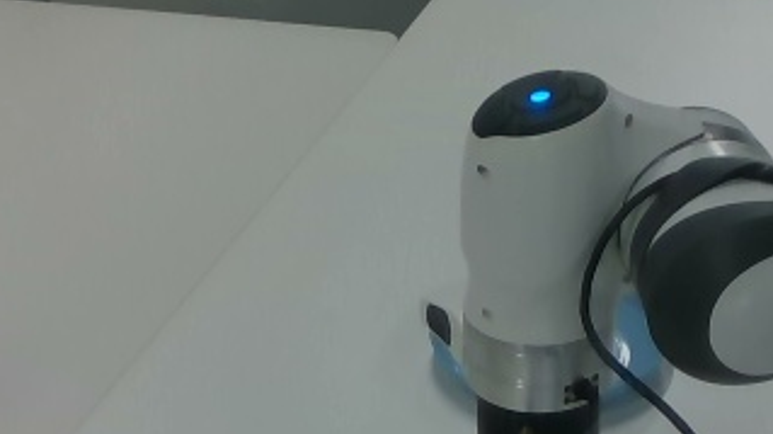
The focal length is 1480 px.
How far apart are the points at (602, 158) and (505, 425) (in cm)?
17.4
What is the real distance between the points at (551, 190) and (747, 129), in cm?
12.5
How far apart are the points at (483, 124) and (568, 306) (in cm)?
10.9
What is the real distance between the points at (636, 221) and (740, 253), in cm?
8.2
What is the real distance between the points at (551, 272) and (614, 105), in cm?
9.1
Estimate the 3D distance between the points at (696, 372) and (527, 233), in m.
0.111
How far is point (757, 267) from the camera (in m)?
0.692
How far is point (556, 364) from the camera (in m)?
0.806
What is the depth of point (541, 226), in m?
0.755
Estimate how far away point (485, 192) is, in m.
0.758
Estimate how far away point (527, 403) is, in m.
0.823
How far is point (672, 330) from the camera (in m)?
0.721
